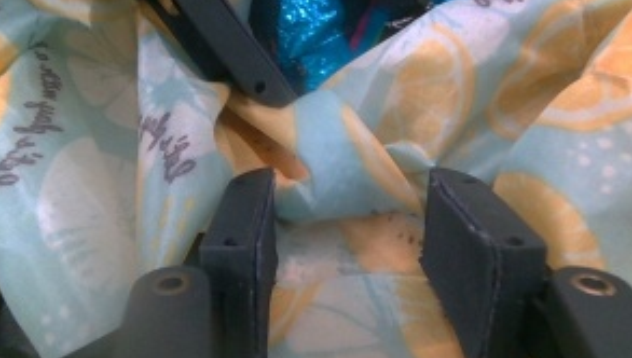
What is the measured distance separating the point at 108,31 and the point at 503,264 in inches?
3.60

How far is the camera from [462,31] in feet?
0.30

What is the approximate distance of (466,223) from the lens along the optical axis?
0.240 ft

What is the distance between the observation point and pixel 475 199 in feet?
0.26

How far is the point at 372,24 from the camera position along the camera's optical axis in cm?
13.2

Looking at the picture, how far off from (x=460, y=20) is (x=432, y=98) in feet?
0.05

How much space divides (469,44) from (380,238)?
0.139 feet

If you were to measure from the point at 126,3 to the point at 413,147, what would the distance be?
3.14 inches

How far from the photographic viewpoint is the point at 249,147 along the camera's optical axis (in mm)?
100

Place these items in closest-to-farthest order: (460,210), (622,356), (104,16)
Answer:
(622,356) < (460,210) < (104,16)

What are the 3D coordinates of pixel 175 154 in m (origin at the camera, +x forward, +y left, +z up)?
(0.084, 0.025, 0.004)

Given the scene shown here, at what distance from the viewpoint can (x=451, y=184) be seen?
3.29 inches

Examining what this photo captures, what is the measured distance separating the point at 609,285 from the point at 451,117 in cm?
3.8

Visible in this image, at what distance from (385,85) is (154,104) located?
45mm

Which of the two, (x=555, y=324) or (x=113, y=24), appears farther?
(x=113, y=24)

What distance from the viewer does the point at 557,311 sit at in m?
0.06

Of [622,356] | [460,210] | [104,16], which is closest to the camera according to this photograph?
[622,356]

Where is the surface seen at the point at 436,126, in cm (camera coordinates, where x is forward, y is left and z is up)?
(8.5, -2.2, 1.0)

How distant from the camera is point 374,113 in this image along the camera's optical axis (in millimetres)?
86

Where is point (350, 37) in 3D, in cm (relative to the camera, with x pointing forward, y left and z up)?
(13.3, -1.0, 4.0)

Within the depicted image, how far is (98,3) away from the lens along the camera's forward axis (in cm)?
10.3

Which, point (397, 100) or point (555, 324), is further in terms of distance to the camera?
point (397, 100)

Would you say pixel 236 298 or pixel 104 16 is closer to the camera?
pixel 236 298
